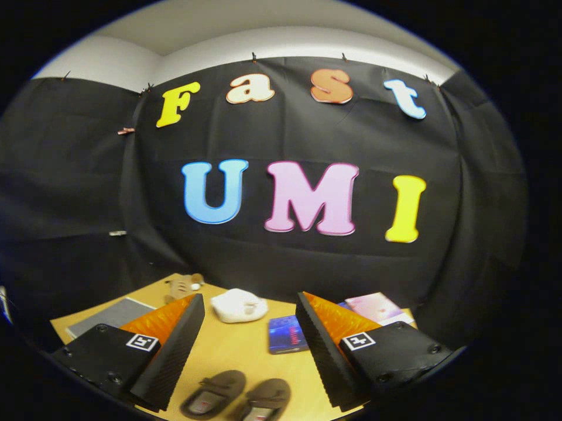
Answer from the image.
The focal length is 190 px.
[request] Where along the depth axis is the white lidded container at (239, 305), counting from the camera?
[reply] 52.4 centimetres.
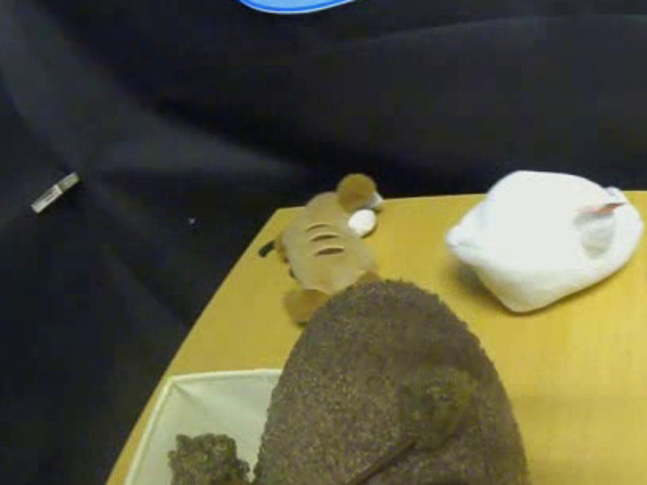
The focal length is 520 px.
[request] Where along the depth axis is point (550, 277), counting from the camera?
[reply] 43.9 centimetres.
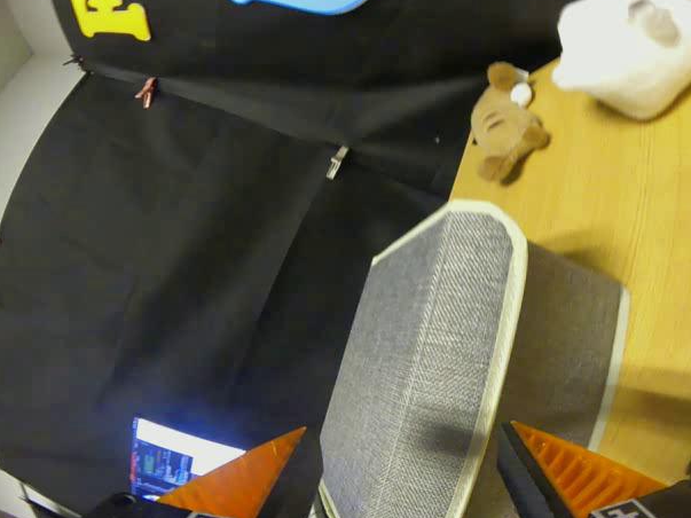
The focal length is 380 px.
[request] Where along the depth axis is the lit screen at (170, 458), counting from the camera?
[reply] 88.8 centimetres.
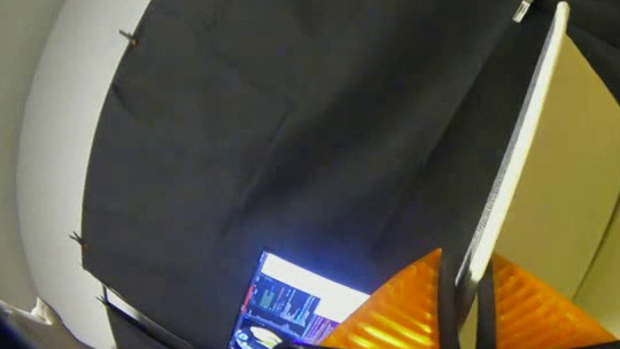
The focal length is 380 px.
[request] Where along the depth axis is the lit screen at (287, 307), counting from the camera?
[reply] 106.1 centimetres.
